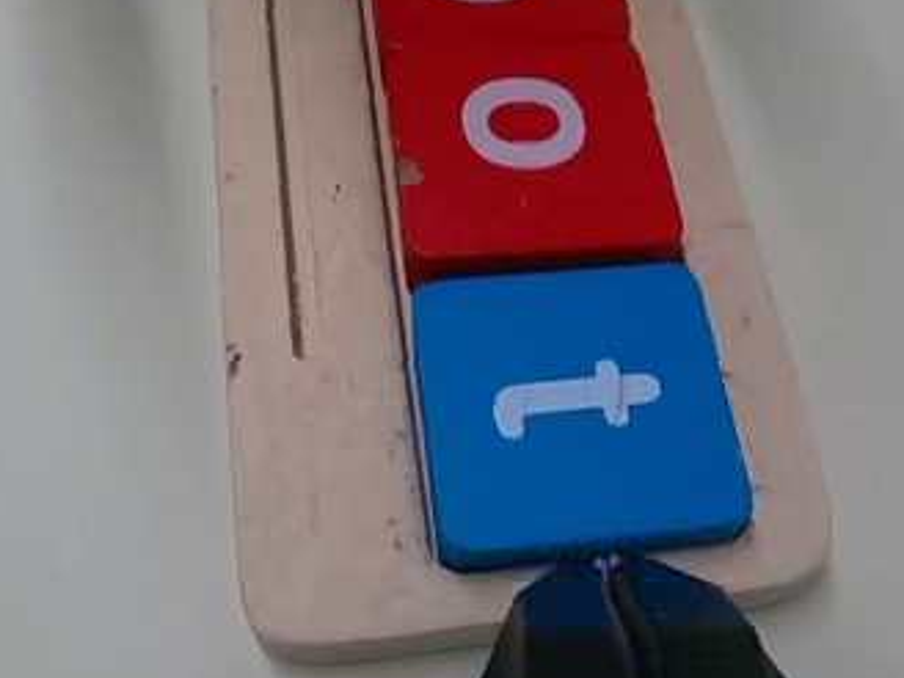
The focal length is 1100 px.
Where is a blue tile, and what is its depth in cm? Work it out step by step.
Location: (577, 417)
Endpoints: (425, 429), (723, 393)
Apparent span = sqrt((723 - 425)^2 + (429 - 393)^2) = 300 px
Physical span ≈ 3.3 cm
Distance from the camera = focal length * physical span / apparent span = 1100 * 3.3 / 300 = 12.1 cm
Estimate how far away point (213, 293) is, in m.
0.129
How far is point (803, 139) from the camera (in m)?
0.145
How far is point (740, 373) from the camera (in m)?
0.126
